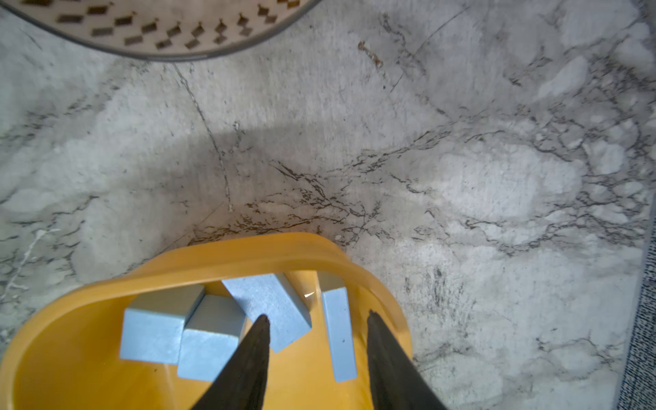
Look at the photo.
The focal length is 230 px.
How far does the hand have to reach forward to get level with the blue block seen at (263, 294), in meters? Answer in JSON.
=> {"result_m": 0.038}
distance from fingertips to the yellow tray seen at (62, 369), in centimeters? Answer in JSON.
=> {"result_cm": 11.9}
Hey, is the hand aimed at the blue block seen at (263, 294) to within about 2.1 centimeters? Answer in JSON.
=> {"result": false}
